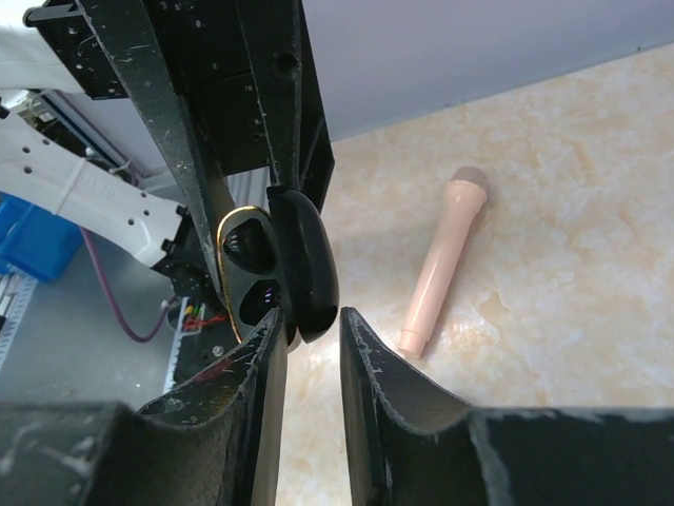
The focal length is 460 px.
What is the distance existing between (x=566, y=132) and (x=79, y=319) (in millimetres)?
753

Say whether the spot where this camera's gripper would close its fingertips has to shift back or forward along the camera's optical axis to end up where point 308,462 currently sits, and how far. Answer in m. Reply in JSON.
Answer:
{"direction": "forward", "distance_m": 0.318}

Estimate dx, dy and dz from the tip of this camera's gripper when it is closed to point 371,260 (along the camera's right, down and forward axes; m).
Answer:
(0.050, -0.012, 0.424)

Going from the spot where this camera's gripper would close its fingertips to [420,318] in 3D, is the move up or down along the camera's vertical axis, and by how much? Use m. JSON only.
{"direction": "down", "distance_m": 0.047}

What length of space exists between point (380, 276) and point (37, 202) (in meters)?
0.38

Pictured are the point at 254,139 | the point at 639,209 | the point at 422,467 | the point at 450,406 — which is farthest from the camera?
the point at 639,209

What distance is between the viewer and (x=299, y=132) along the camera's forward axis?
164 millimetres

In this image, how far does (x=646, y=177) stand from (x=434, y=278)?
0.843ft

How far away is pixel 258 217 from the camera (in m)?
0.16

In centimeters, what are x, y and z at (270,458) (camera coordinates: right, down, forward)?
(-1.7, 5.1, 11.3)

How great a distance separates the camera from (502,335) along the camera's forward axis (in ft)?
1.52

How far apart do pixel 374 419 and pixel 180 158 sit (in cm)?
12.4

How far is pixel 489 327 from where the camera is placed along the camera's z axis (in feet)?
1.55

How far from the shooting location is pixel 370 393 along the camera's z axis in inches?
3.31

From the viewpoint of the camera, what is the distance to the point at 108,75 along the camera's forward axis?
273 millimetres

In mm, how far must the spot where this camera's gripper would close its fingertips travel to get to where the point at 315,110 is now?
87

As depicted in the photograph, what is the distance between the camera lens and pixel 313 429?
483 millimetres

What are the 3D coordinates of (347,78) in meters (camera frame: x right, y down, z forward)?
(0.015, -0.267, 0.698)

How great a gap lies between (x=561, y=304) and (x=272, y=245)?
399 millimetres

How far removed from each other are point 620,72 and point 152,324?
716mm

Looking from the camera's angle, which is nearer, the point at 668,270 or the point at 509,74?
the point at 668,270

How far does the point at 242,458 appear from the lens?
74 millimetres

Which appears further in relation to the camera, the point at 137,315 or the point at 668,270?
the point at 137,315

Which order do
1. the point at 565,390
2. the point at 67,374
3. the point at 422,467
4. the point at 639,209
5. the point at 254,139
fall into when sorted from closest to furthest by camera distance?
the point at 422,467, the point at 254,139, the point at 565,390, the point at 639,209, the point at 67,374

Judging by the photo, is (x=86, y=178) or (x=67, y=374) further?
(x=67, y=374)

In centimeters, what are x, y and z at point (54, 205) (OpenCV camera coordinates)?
(-27.6, -4.7, 43.5)

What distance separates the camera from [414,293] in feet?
1.65
